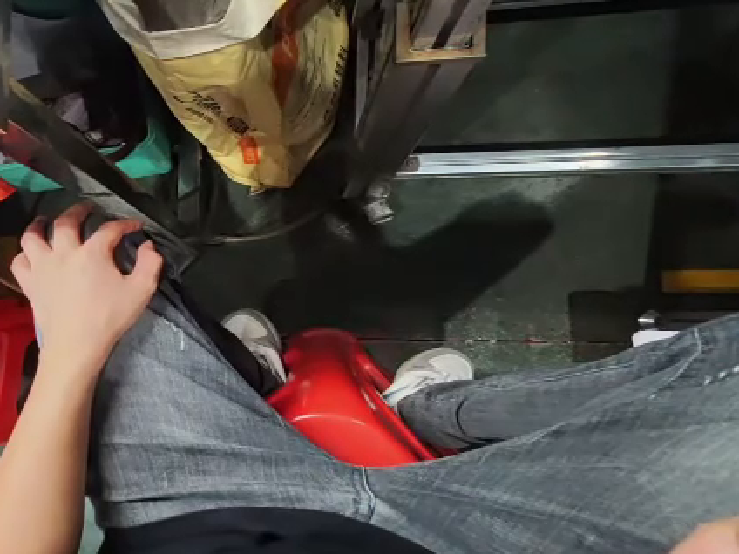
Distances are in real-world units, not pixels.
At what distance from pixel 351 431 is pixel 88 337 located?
272 millimetres

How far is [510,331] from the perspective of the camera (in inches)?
43.25

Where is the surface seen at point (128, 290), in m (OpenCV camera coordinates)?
(-0.166, 0.012, 0.368)

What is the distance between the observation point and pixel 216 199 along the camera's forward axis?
1.02 m

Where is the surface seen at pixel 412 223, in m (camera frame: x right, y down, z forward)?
(0.070, -0.129, 1.096)

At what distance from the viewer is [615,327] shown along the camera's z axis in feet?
3.73

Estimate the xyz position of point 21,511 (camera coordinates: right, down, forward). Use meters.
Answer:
(-0.208, 0.197, 0.291)

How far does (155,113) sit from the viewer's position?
2.536ft

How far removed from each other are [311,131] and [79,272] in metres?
0.65

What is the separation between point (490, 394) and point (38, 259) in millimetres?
488

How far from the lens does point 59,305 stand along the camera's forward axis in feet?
1.13

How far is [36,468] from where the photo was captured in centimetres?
30.7

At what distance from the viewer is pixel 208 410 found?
0.40 m

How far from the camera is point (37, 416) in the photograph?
0.32 m

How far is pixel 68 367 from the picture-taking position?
332 millimetres
